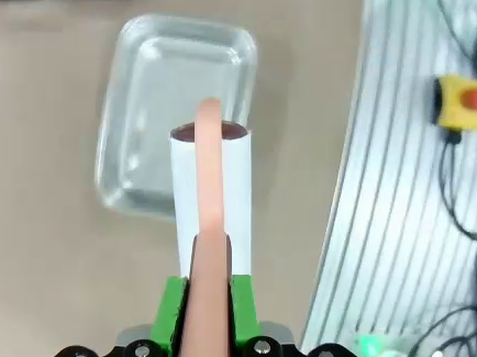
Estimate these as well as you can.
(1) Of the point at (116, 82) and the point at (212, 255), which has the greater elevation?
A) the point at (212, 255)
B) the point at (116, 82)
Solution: A)
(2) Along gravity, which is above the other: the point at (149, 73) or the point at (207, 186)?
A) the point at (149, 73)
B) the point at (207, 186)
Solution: B)
